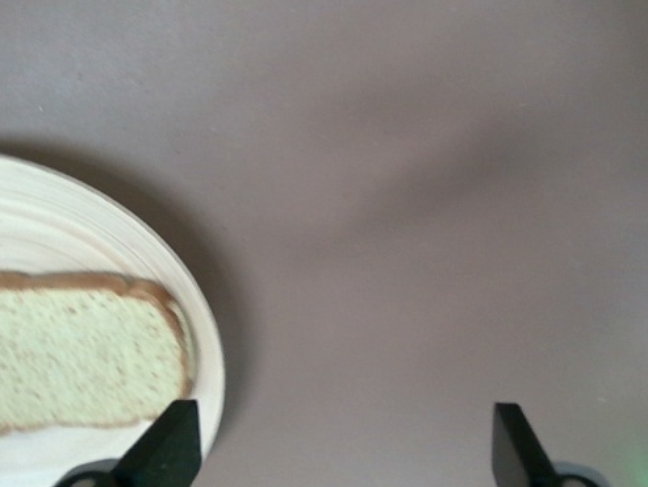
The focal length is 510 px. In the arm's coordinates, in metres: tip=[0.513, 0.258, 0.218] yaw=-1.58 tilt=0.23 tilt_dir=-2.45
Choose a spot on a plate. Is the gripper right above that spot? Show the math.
Plate: at (32, 220)
Where the gripper would land: (320, 227)
Error right in the picture ≈ -0.176 m
Error up in the picture ≈ 0.023 m
Picture right, in the arm's axes = (cos(yaw), sin(yaw)) = (cos(-1.58), sin(-1.58)) = (-0.009, -1.000)
Picture up, in the arm's axes = (-sin(yaw), cos(yaw)) = (1.000, -0.009)
Move = error right × picture right + error up × picture up = -0.176 × (-0.009, -1.000) + 0.023 × (1.000, -0.009) = (0.025, 0.176) m
Target = tip + move = (0.513, 0.258) + (0.025, 0.176) = (0.538, 0.434) m
Length of the move = √(0.025² + 0.176²) = 0.178 m
Lined up (within 0.02 m)? 0.178 ≥ 0.02, so no
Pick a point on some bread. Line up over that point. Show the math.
Bread: at (82, 349)
Where the gripper would land: (320, 227)
Error right in the picture ≈ -0.158 m
Error up in the picture ≈ -0.060 m
Picture right, in the arm's axes = (cos(yaw), sin(yaw)) = (cos(-1.58), sin(-1.58)) = (-0.009, -1.000)
Picture up, in the arm's axes = (-sin(yaw), cos(yaw)) = (1.000, -0.009)
Move = error right × picture right + error up × picture up = -0.158 × (-0.009, -1.000) + (-0.060) × (1.000, -0.009) = (-0.059, 0.159) m
Target = tip + move = (0.513, 0.258) + (-0.059, 0.159) = (0.454, 0.417) m
Length of the move = √((-0.059)² + 0.159²) = 0.170 m
Already lined up (within 0.02 m)? 0.170 ≥ 0.02, so no
